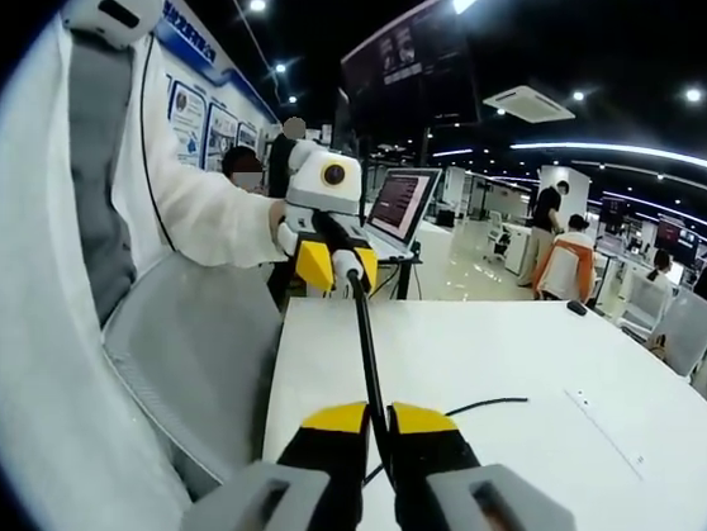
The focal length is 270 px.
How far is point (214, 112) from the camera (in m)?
1.78
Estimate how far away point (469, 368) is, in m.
0.51
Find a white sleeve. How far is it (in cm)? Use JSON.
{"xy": [216, 221], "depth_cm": 30.4}
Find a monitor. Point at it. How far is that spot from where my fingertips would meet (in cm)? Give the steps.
Where the fingertips would meet: pixel (392, 406), depth ≈ 12.5 cm
Monitor: pixel (402, 202), depth ≈ 77.4 cm
Forward = object depth - fingertip depth = 77.4 - 12.5 = 64.9 cm
Right of the fingertips ≈ 4.9 cm
Down from the fingertips ≈ -31.0 cm
Distance = √(forward² + right² + down²) = √(64.9² + 4.9² + (-31.0)²) = 72.1 cm
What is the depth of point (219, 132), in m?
2.02
